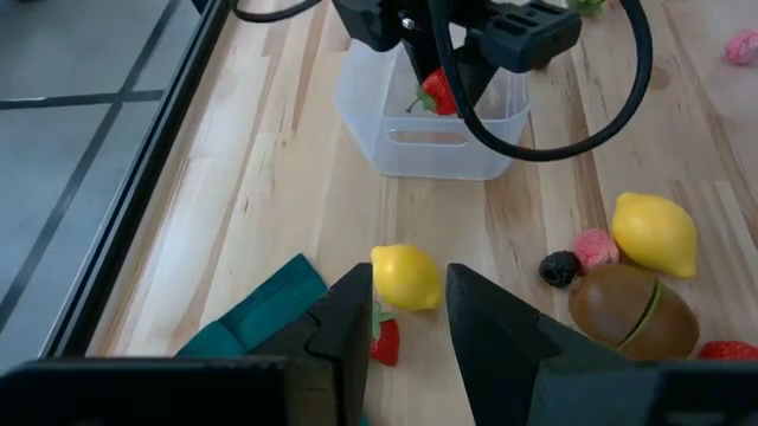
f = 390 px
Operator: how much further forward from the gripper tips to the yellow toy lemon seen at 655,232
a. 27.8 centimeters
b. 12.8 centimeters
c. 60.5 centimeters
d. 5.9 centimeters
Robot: b.
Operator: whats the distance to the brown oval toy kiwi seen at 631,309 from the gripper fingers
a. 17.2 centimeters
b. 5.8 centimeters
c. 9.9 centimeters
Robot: a.
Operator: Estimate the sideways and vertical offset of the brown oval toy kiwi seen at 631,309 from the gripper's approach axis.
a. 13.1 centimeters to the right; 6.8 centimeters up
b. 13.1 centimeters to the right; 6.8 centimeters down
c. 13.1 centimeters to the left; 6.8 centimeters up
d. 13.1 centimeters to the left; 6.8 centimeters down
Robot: b.
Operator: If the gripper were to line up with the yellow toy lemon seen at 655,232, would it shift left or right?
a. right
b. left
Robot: a.
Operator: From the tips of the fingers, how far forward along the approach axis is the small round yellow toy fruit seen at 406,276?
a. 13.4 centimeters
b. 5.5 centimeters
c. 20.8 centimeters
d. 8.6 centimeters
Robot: a.
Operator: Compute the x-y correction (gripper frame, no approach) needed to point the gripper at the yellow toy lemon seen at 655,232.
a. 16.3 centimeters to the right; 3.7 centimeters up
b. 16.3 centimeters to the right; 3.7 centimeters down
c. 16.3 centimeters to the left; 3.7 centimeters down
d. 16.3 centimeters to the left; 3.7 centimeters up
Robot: b.
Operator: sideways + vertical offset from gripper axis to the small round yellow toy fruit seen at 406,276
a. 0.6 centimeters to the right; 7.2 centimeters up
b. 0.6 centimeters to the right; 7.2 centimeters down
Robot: b.
